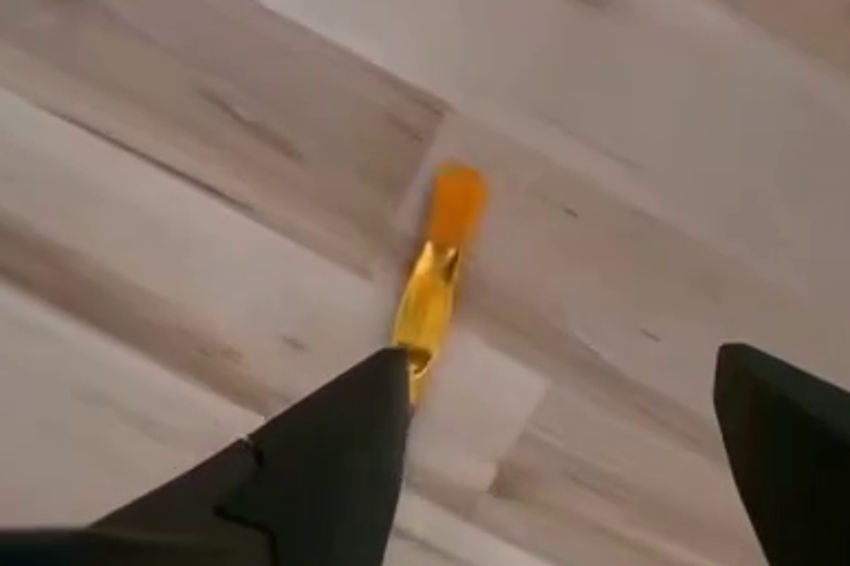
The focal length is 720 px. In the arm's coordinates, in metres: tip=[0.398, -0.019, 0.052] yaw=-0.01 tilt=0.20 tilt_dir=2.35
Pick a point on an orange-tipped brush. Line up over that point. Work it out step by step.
Orange-tipped brush: at (456, 205)
Spot straight below the gripper: (588, 279)
Gap right in the picture ~ -0.030 m
Gap up in the picture ~ 0.017 m
Picture right, in the arm's axes = (cos(yaw), sin(yaw)) = (cos(-0.01), sin(-0.01)) = (1.000, -0.010)
Picture up, in the arm's axes = (-sin(yaw), cos(yaw)) = (0.010, 1.000)
Move = gap right * picture right + gap up * picture up = -0.030 * (1.000, -0.010) + 0.017 * (0.010, 1.000) = (-0.030, 0.017) m
Target = tip + move = (0.398, -0.019) + (-0.030, 0.017) = (0.368, -0.002) m
Length of the move = sqrt((-0.030)**2 + 0.017**2) = 0.034 m
Lined up before the move (within 0.02 m)? 0.034 >= 0.02, so no
